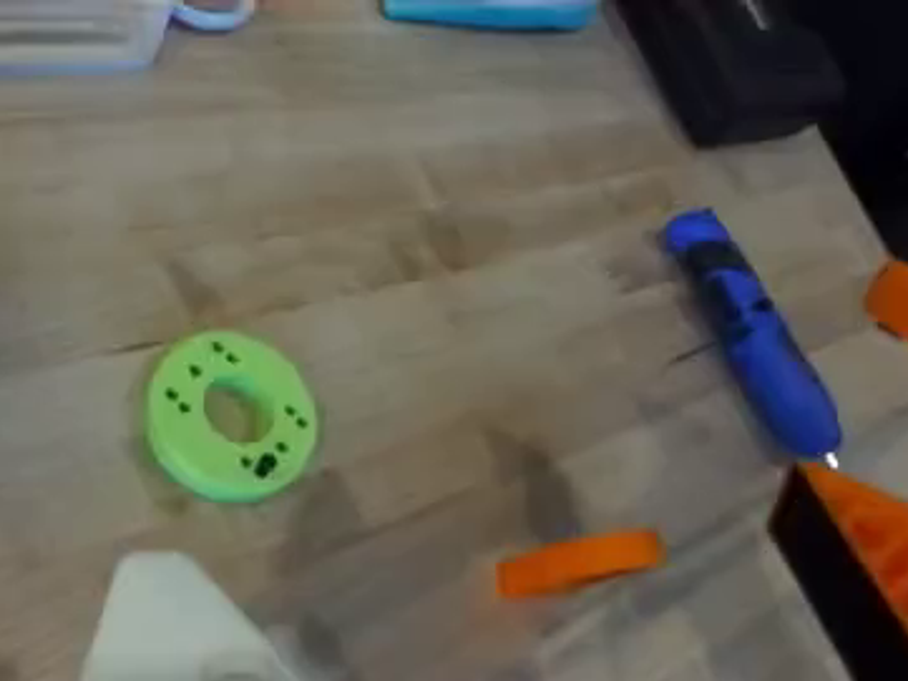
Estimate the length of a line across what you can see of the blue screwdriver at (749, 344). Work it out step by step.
Physical size ≈ 4.4 cm
Endpoints: (728, 358), (783, 324)
Size in pixels = √((783 - 728)² + (358 - 324)²) = 65 px
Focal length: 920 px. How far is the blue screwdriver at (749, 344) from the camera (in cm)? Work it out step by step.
Depth = focal length · physical size / size in pixels = 920 · 4.4 / 65 = 62.3 cm
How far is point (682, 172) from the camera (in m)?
0.748
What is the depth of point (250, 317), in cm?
50.6
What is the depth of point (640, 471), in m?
0.605
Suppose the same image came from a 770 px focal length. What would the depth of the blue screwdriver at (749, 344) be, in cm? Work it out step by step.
Depth = focal length · physical size / size in pixels = 770 · 4.4 / 65 = 52.1 cm
